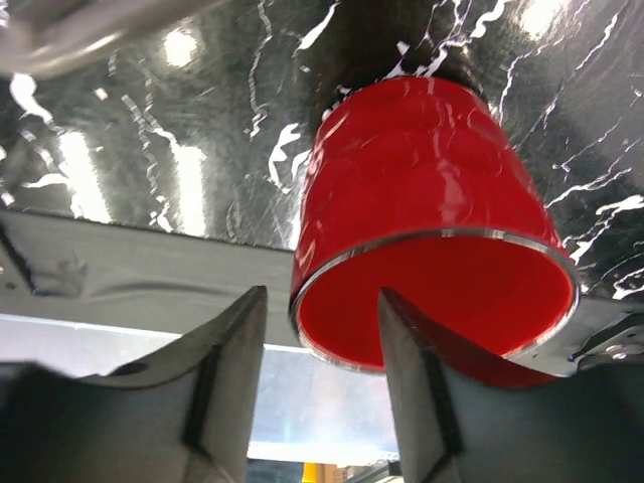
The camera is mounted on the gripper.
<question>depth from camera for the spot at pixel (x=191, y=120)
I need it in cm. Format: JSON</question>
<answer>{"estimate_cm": 16.8}</answer>
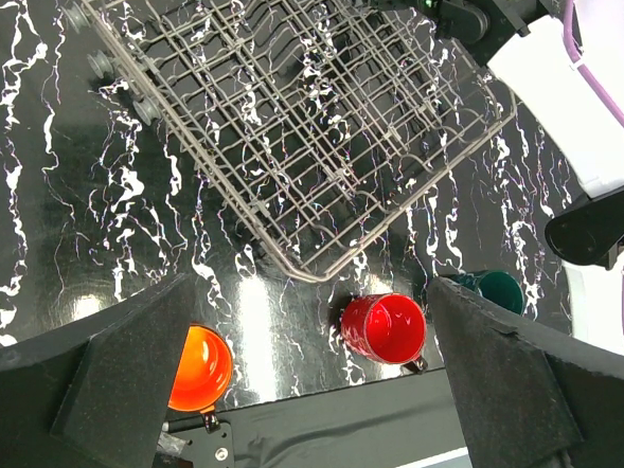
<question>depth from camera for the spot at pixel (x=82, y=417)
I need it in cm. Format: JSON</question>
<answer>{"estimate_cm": 7.9}</answer>
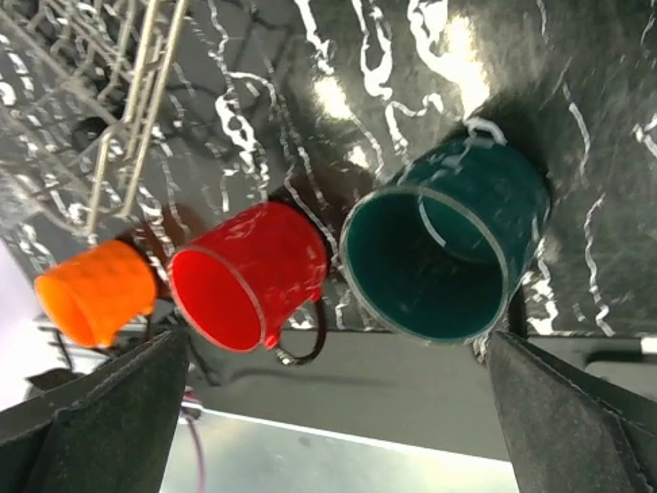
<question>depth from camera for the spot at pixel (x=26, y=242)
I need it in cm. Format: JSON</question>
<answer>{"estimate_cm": 71.5}</answer>
